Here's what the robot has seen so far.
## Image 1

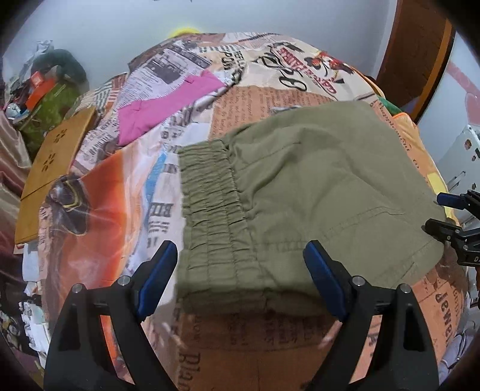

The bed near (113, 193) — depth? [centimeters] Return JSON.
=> {"result_cm": 23.9}
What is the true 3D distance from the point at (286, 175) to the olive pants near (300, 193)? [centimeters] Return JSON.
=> {"result_cm": 1.8}
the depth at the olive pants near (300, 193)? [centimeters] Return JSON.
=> {"result_cm": 14.1}
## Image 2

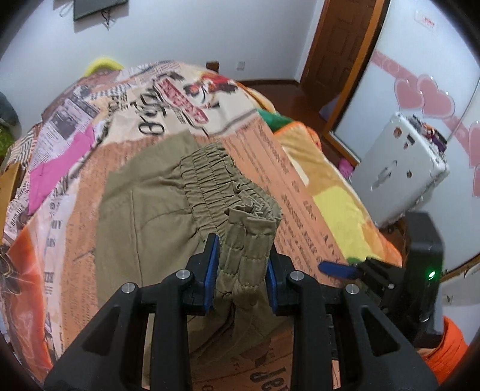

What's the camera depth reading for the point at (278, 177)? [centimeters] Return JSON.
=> {"result_cm": 32.7}
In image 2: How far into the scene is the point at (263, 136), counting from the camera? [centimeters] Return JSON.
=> {"result_cm": 38.5}
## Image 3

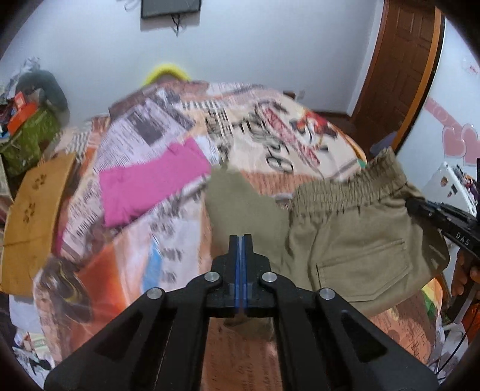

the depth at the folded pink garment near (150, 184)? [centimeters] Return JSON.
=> {"result_cm": 35.2}
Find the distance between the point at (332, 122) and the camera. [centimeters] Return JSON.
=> {"result_cm": 184.3}
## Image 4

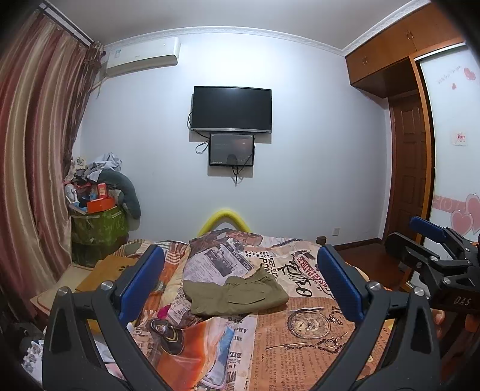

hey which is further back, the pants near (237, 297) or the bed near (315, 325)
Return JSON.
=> {"result": "pants"}
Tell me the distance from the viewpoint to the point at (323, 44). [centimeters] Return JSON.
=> {"result_cm": 150.4}
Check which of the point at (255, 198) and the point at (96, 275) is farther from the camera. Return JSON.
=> {"result": "point at (255, 198)"}
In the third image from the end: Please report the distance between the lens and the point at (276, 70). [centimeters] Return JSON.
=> {"result_cm": 176.7}
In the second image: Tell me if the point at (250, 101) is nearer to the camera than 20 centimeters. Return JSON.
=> {"result": false}
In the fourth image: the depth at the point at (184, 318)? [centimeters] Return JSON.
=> {"result_cm": 44.9}
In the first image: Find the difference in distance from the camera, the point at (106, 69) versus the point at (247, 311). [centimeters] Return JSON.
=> {"result_cm": 80.5}
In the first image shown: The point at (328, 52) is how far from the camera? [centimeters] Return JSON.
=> {"result_cm": 127.3}
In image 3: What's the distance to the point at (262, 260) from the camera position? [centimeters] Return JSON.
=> {"result_cm": 9.1}
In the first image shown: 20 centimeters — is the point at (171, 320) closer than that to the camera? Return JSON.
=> {"result": true}
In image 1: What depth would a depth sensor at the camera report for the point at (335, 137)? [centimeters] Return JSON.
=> {"result_cm": 18.7}
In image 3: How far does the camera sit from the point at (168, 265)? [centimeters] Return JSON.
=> {"result_cm": 23.2}
